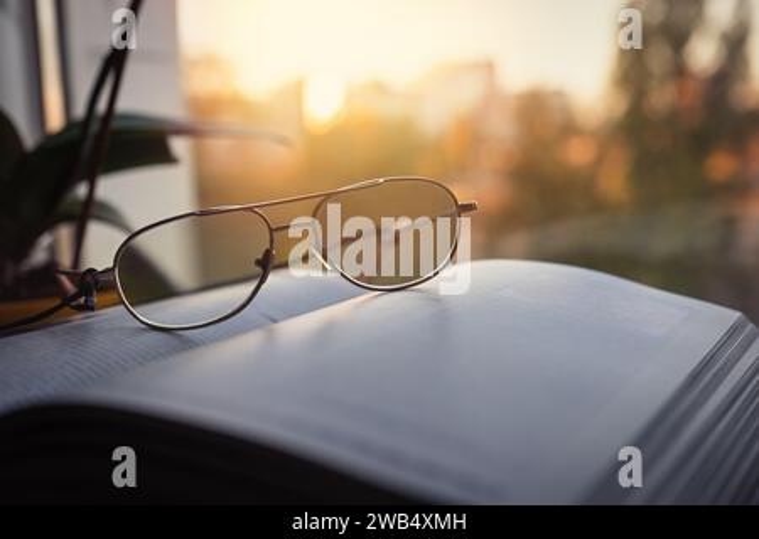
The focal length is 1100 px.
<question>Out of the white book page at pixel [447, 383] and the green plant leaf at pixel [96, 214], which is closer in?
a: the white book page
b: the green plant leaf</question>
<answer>a: the white book page</answer>
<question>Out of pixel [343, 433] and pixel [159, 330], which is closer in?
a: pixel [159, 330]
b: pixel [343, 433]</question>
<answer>b: pixel [343, 433]</answer>
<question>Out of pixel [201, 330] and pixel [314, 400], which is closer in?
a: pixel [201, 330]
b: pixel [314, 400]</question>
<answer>b: pixel [314, 400]</answer>
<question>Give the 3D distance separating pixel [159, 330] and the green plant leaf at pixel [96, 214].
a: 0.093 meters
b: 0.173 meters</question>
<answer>b: 0.173 meters</answer>
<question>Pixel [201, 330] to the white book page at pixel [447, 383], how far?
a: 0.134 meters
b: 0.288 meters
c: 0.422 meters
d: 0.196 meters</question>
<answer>a: 0.134 meters</answer>
